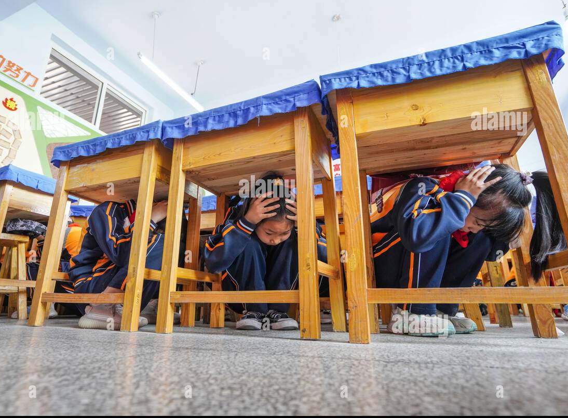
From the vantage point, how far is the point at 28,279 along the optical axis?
2.01 meters

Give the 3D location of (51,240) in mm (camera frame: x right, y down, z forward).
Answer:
(-953, 131, 1273)

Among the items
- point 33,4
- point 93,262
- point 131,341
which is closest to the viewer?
point 131,341

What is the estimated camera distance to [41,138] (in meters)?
3.61

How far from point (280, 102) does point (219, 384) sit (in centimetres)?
86

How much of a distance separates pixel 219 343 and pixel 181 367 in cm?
29

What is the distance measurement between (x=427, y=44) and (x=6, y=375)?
5595mm

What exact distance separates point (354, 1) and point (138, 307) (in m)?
4.42

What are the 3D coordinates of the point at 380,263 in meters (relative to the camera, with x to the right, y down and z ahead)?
(0.37, 0.21, 1.26)

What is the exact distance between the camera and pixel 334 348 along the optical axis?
2.24 ft

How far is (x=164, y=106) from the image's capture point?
6.19 metres

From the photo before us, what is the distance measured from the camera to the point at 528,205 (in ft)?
3.57

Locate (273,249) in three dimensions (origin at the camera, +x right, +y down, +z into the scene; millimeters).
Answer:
(-51, 184, 1458)

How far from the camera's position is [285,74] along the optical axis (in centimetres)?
537

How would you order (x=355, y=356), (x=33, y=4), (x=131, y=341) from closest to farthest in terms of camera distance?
(x=355, y=356) < (x=131, y=341) < (x=33, y=4)

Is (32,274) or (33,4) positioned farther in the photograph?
(33,4)

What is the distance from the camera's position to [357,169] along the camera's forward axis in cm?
92

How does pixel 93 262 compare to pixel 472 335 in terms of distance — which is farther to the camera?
pixel 93 262

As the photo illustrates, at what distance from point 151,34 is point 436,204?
487 cm

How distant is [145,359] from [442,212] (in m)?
0.88

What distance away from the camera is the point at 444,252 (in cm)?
112

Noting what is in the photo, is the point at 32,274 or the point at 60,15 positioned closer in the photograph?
the point at 32,274

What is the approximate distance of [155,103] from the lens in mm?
5965
